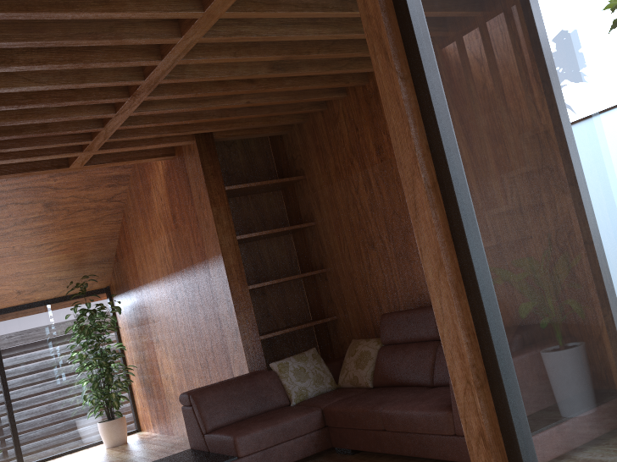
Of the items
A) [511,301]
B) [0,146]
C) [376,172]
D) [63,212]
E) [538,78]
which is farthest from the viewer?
[63,212]

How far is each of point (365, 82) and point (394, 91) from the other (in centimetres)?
285

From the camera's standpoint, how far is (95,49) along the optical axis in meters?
3.57

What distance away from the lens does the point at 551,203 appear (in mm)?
1915

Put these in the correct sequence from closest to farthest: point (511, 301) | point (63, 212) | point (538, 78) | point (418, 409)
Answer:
point (538, 78)
point (511, 301)
point (418, 409)
point (63, 212)

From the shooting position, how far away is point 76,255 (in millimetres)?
7411

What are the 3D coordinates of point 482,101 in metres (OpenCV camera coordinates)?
(0.48, -0.36, 2.06)

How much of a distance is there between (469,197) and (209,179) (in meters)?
3.60

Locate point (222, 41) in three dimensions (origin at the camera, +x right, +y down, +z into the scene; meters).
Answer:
(-0.41, -0.91, 3.65)

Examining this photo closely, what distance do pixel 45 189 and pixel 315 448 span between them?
11.3 feet

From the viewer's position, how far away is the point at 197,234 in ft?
19.0

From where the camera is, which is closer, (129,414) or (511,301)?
(511,301)

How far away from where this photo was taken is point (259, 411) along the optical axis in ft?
16.2

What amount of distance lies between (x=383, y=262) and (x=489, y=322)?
3.09 m

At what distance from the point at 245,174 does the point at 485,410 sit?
4.26 meters

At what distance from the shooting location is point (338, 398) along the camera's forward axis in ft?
15.8

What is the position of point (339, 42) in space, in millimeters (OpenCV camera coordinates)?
(177, -1075, 4281)

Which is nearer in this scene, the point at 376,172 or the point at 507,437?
the point at 507,437

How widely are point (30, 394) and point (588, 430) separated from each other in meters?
6.66

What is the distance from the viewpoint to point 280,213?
6.26 metres

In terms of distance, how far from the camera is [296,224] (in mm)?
6187

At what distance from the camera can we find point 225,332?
223 inches

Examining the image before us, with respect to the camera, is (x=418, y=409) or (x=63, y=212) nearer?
(x=418, y=409)
